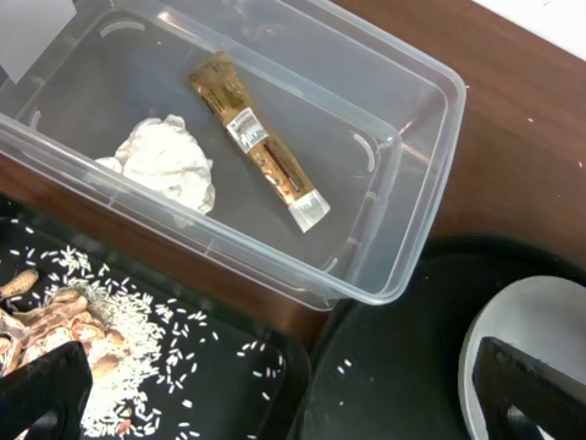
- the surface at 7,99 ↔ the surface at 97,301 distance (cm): 17
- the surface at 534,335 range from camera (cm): 36
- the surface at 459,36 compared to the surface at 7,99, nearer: surface at 7,99
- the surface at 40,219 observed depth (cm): 29
